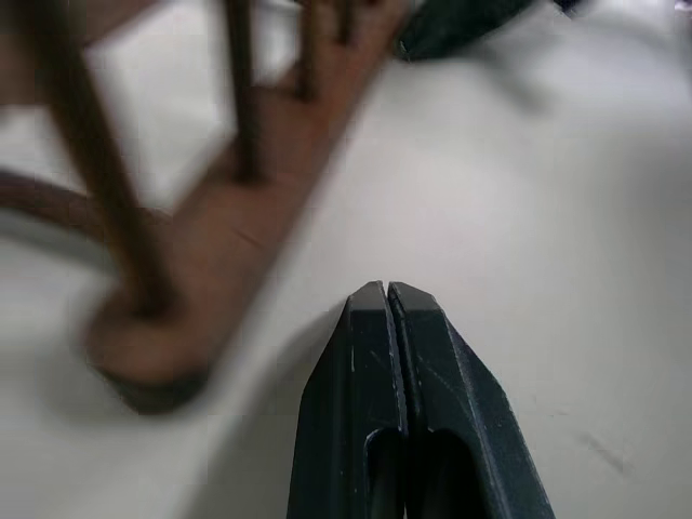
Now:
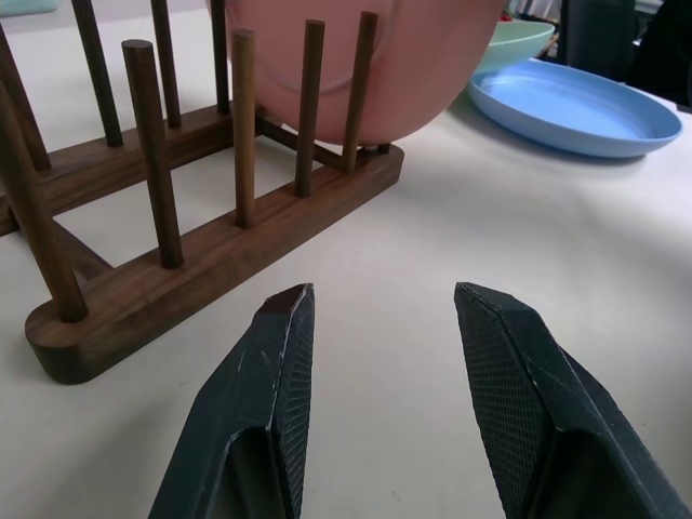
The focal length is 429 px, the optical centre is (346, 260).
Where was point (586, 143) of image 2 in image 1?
out of view
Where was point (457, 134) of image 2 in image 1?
out of view
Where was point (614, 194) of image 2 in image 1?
out of view
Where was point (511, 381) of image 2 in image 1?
on the gripper
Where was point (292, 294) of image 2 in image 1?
on the gripper
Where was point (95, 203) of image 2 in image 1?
out of view
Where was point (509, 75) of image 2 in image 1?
out of view
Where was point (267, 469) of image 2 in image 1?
on the gripper
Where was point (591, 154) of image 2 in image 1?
out of view
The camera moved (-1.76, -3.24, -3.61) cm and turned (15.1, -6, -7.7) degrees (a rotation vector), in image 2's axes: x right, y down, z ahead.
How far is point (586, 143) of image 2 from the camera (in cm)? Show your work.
Match in image 1: out of view, so can't triangulate
Depth by eye ≈ 32.9 cm
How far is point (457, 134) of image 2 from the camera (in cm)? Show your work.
Match in image 1: out of view, so can't triangulate
Depth by eye ≈ 35.2 cm
